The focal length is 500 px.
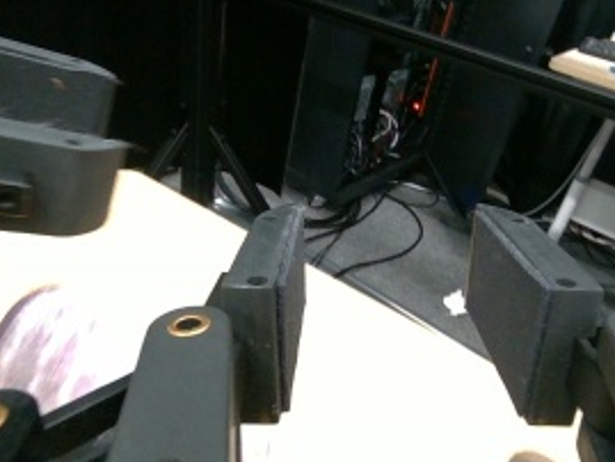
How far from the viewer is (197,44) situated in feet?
4.386

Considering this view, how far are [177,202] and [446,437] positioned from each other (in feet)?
1.279

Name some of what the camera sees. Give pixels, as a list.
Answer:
- cloth (51, 351)

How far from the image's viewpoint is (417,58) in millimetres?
1949

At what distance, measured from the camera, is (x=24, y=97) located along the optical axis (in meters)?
0.154

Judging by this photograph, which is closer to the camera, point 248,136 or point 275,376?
point 275,376

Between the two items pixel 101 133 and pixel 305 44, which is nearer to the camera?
pixel 101 133

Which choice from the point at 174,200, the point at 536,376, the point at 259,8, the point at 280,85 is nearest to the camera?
the point at 536,376

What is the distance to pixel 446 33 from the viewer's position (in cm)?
184.0

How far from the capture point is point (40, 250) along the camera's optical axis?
497mm

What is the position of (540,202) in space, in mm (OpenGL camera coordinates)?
(928, 114, -1908)

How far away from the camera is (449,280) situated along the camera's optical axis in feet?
5.191

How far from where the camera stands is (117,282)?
47.1 cm

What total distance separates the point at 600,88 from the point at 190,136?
97.8 cm

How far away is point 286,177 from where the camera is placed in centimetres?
190.3

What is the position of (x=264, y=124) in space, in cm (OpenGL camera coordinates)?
(-14.3, 35.6, -168.1)

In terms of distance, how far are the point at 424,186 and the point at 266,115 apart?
30.84 inches

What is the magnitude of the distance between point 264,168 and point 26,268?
1344 mm
